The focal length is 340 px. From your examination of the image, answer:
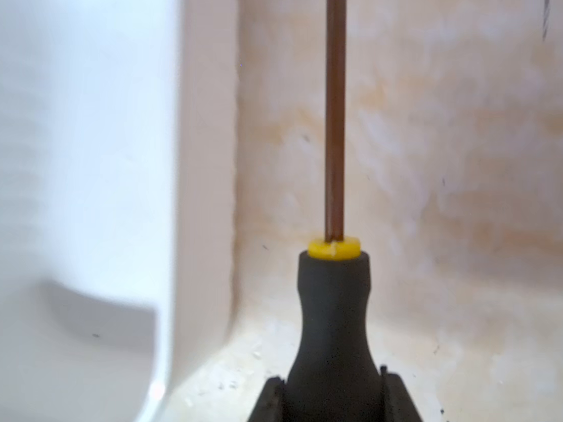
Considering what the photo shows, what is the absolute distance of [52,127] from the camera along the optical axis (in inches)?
9.21

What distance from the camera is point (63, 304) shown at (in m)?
0.23

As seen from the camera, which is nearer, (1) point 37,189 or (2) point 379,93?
(2) point 379,93

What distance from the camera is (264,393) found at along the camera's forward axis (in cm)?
8.1

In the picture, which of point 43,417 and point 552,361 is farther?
point 43,417

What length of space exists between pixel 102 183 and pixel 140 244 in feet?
0.14

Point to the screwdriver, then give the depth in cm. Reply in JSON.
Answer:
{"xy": [333, 316], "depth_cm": 7.9}

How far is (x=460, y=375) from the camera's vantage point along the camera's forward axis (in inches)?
5.65

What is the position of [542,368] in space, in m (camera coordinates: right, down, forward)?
(0.111, 0.063, 0.131)

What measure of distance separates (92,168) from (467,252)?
0.21 meters

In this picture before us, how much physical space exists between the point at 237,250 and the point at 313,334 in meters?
0.11

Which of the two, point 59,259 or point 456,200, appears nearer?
point 456,200

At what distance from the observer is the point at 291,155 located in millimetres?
173

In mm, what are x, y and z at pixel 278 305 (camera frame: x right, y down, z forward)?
(0, 45, 176)

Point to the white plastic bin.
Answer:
[204, 179]

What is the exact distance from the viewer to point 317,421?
0.240ft

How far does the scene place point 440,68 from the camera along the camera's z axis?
14.6 cm

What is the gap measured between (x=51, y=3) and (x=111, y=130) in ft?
0.28

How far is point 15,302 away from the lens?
229mm
